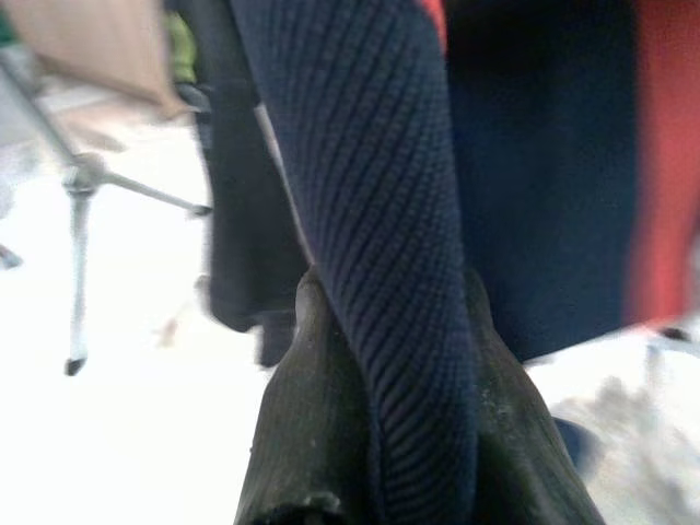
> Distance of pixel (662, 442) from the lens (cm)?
Somewhere near 73.2 centimetres.
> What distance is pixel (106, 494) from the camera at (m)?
The camera is 0.661 metres from pixel (106, 494).
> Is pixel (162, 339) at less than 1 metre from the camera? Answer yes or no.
yes
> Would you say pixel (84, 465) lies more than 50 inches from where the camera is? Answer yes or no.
no
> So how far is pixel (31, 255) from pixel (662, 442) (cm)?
Somewhere around 127.5 centimetres.
